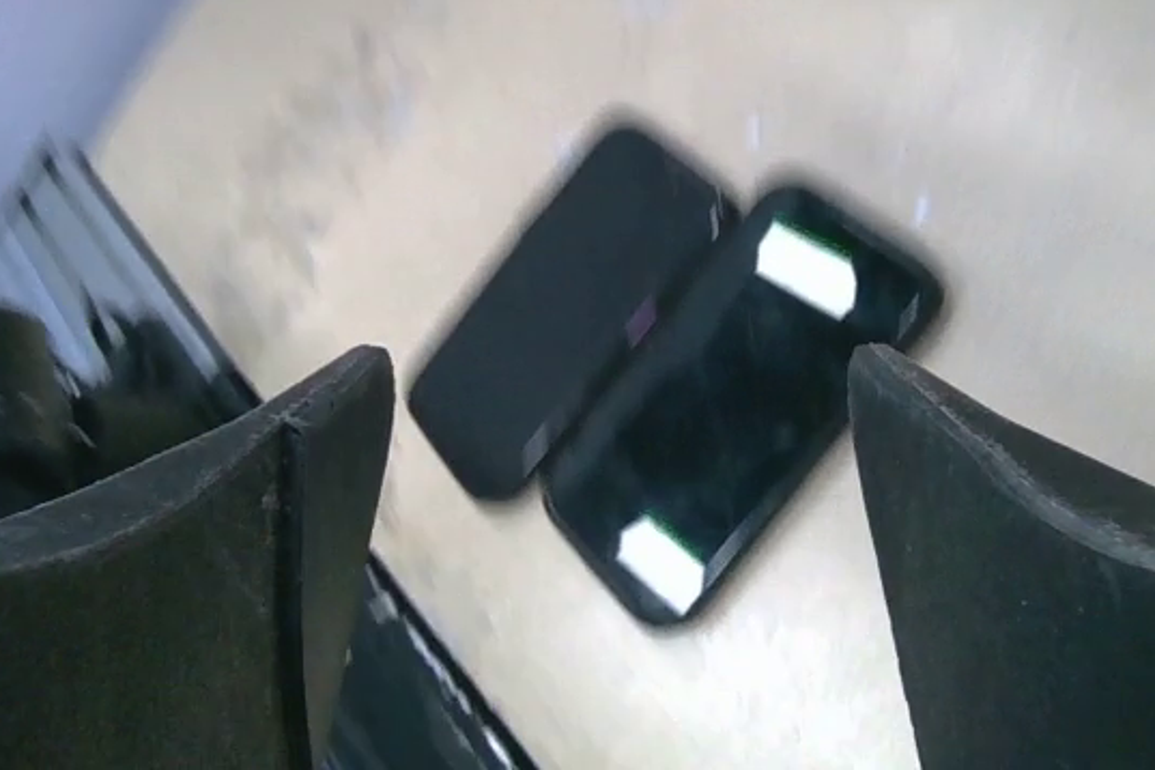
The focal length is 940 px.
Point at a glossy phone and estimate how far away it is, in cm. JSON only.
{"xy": [740, 394], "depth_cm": 31.3}
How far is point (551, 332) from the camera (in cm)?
35.6
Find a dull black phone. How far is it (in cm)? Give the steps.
Location: (566, 312)
Edge pixels: (448, 466), (681, 157)
Span in the image = √((681 − 448)² + (466 − 157)²) = 387 px
Actual span ≈ 14.9 cm
Distance = focal length × actual span ÷ span in the image = 940 × 14.9 ÷ 387 = 36.2 cm
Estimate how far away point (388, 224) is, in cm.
43.4
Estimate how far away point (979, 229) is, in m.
0.296
